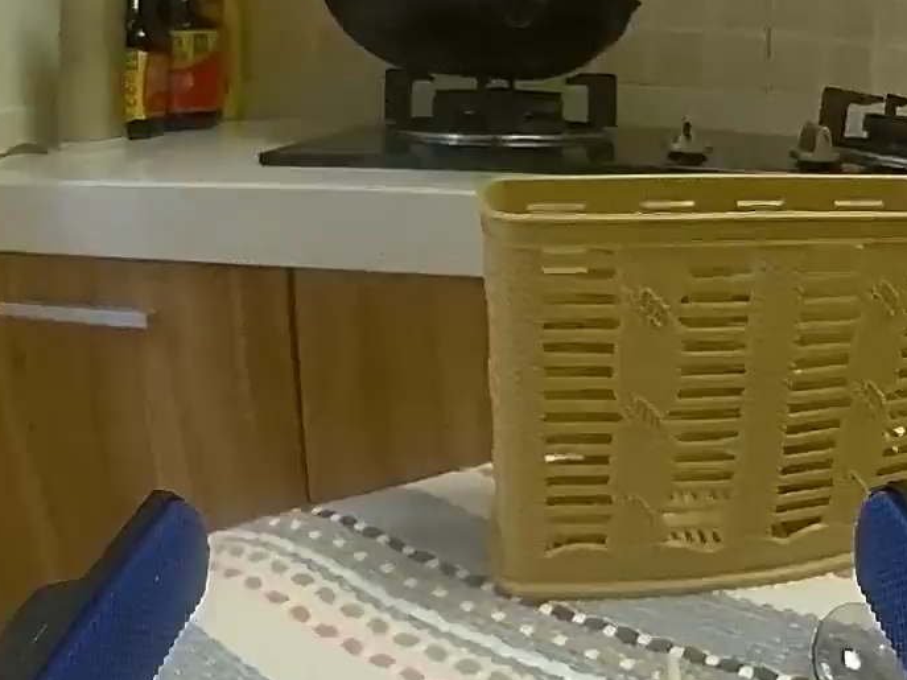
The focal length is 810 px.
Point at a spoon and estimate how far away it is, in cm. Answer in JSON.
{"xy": [860, 675], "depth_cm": 23.0}
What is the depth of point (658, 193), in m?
0.317
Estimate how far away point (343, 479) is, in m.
0.533
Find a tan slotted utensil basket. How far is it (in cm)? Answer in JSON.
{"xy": [713, 358], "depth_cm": 26.3}
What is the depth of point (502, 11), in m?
0.628
